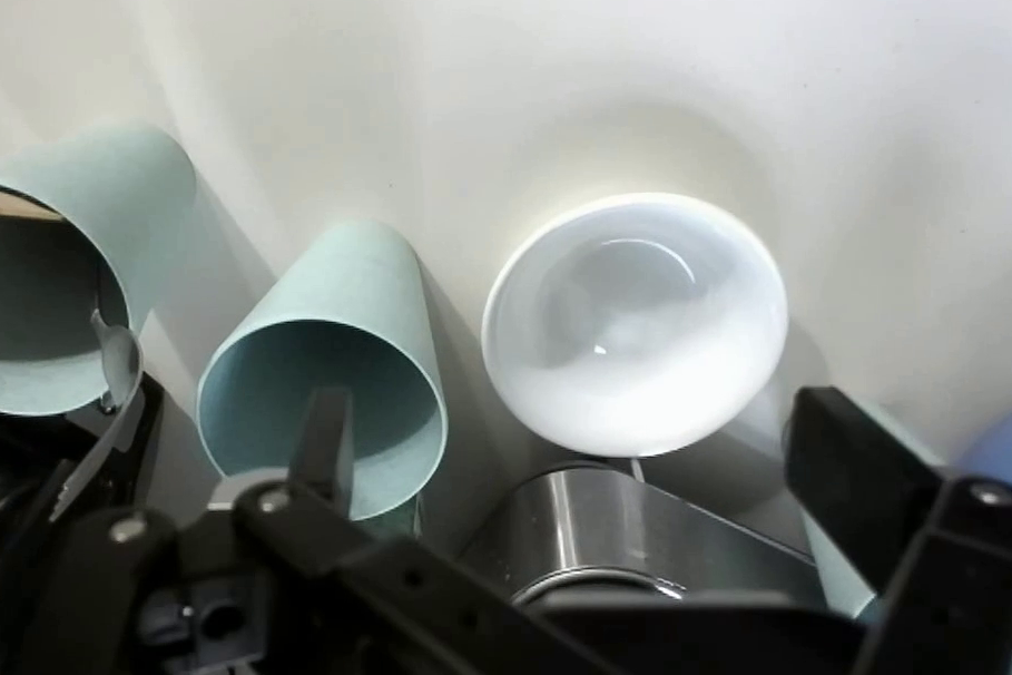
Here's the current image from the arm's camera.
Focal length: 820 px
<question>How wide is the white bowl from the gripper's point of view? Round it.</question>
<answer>Around 13 cm across.</answer>
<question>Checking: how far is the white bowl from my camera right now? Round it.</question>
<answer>40 cm, roughly.</answer>
